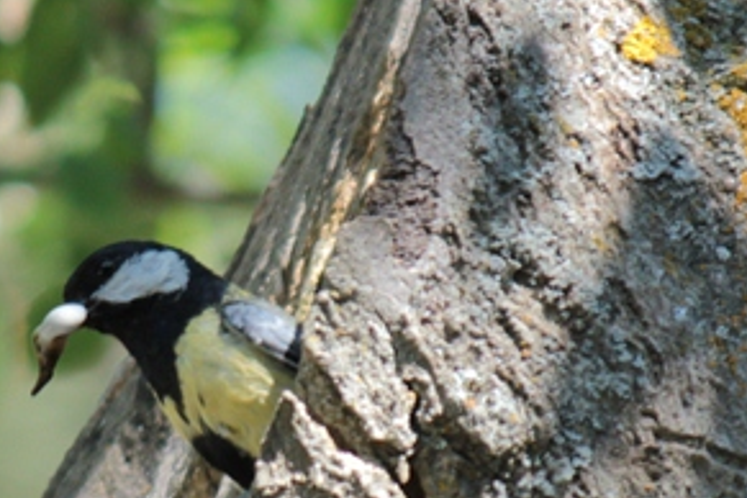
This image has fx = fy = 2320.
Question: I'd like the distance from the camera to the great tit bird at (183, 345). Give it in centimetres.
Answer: 51.2

